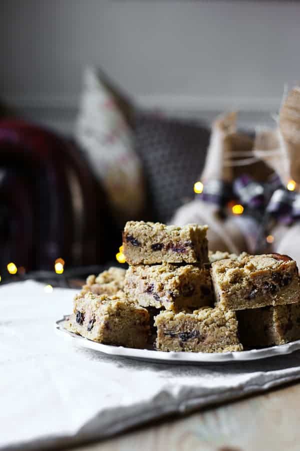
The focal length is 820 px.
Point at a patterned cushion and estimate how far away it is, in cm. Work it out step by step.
Pixel: (110, 146)
Endpoints: (89, 67), (131, 218)
Size in the image = sqrt((131 - 89)^2 + (218 - 67)^2) = 157 px
Actual size: about 40.0 cm
Distance from the camera = focal length * actual size / size in the image = 820 * 40.0 / 157 = 208.9 cm
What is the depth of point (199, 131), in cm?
212.0
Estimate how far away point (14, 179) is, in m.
1.908
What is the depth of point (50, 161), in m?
1.886
